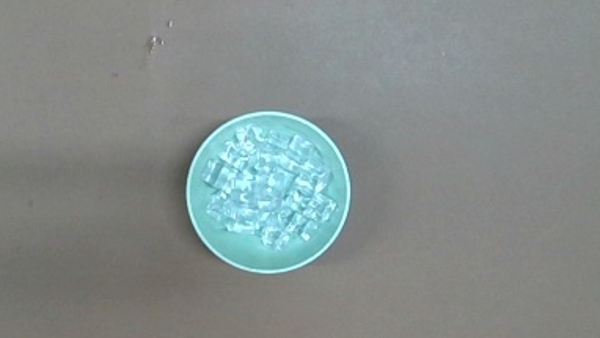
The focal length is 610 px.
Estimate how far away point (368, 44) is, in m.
0.518
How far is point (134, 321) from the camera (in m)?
0.577
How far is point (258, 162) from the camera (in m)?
0.519
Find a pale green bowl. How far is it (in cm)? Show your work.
Position in the image: (241, 250)
Edges: (187, 192), (349, 192)
Apparent size = 349 - 187 = 162 px
Actual size: about 13.4 cm
Distance from the camera = focal length * actual size / apparent size = 610 * 13.4 / 162 = 50.5 cm
